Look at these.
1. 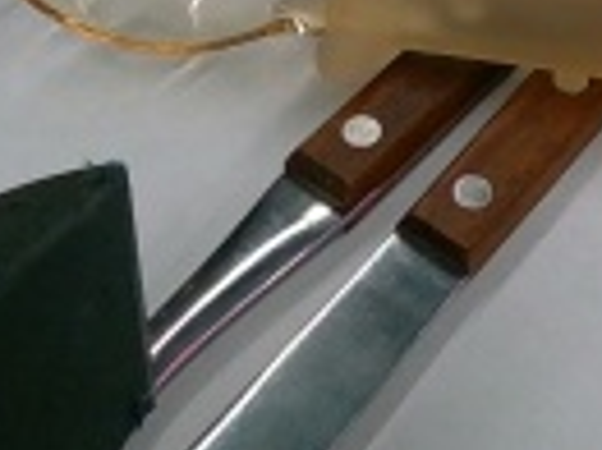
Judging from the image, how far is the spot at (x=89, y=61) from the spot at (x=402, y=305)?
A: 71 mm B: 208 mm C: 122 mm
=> A
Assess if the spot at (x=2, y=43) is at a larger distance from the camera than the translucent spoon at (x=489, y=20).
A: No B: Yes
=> B
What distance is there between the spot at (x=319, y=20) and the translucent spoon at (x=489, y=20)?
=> 28 mm.
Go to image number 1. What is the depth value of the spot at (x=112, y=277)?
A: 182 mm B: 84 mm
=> B
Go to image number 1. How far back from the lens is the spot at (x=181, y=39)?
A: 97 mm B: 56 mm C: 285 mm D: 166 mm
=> D
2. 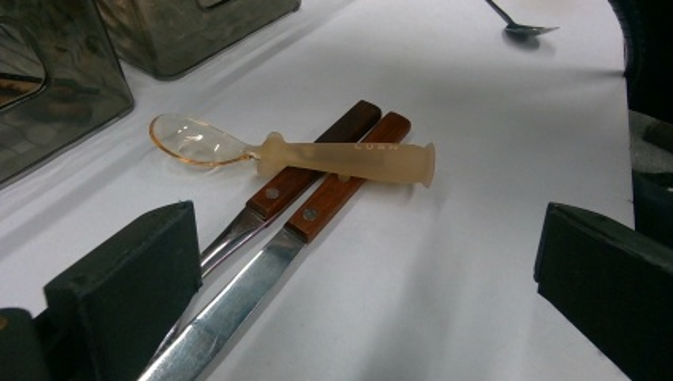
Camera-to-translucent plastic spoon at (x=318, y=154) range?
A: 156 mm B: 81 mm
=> A
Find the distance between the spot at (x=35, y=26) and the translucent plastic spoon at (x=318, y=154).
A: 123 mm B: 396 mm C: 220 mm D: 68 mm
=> A
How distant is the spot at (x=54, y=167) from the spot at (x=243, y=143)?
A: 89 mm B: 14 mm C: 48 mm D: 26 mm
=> A
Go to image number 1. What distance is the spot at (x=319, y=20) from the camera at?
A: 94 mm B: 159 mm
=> B
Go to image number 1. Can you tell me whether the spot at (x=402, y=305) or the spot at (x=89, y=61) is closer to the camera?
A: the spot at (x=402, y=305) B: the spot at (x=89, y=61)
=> A
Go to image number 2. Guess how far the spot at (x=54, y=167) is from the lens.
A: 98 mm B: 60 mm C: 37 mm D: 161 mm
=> D
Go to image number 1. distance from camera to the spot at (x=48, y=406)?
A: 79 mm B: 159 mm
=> A
